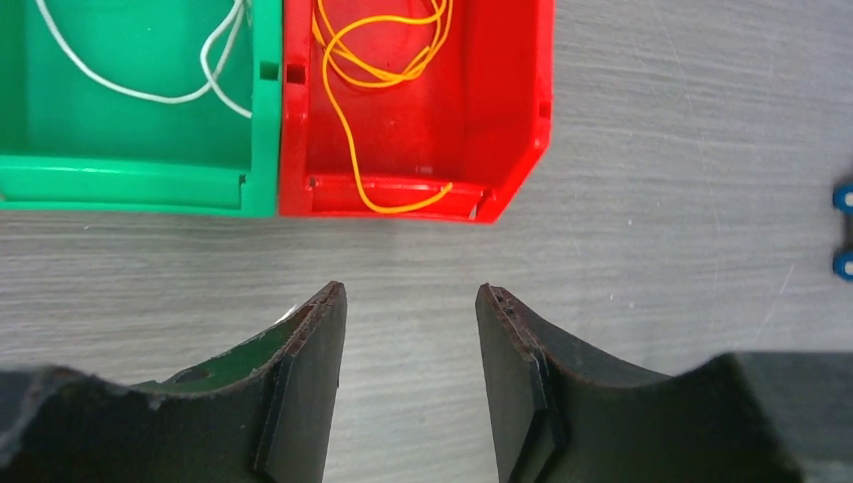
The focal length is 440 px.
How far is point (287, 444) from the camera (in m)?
0.075
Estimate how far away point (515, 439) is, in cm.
9.1
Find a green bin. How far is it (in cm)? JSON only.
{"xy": [130, 141], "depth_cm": 21.2}
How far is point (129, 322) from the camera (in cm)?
22.3
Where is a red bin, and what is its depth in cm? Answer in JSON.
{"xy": [508, 122], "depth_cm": 22.1}
